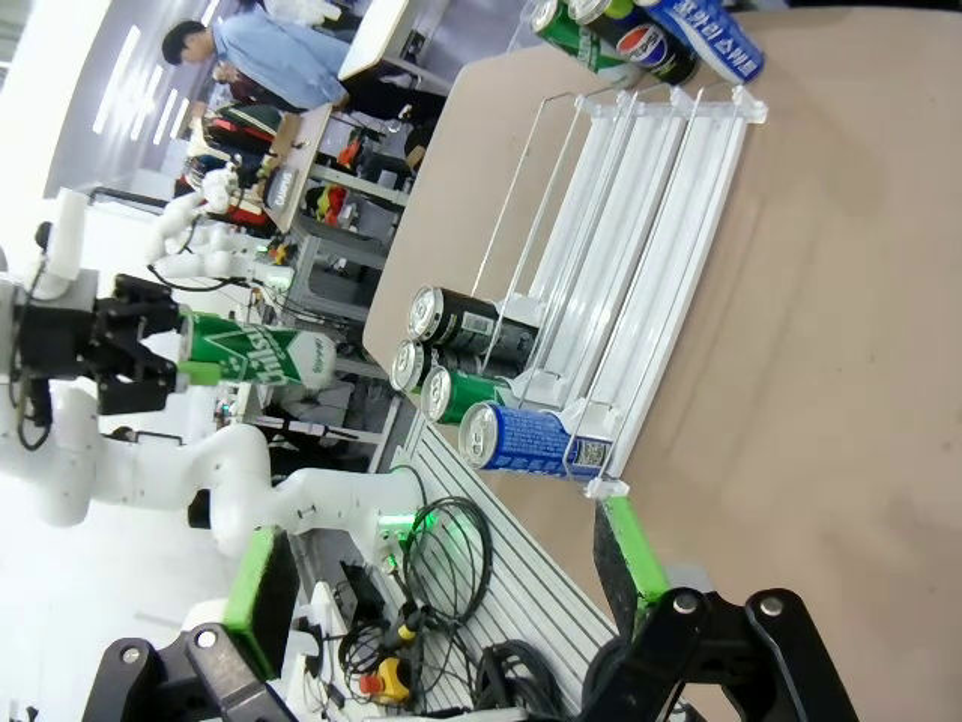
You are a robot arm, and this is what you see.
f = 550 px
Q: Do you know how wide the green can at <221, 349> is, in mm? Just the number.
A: 49
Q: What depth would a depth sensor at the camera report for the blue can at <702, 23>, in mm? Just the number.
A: 364
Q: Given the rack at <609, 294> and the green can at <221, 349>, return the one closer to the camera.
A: green can
